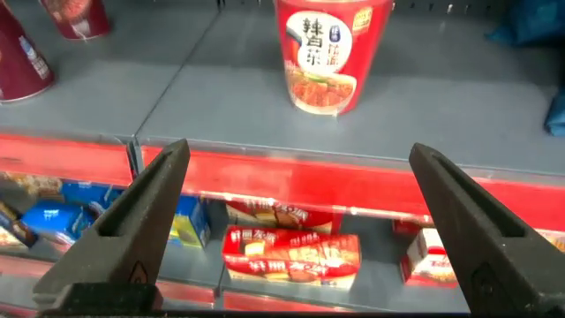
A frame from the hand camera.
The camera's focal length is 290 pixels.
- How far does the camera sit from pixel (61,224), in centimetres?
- Somewhere near 52.4 centimetres.
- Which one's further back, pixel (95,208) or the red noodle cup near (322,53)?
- Pixel (95,208), it's more distant.
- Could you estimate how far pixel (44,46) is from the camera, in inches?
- The camera is 15.0 inches from pixel (44,46).
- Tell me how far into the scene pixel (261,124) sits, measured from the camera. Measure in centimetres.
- 27.0 centimetres from the camera.
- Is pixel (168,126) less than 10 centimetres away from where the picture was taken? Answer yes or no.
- no
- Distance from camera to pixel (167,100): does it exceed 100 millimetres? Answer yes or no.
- yes
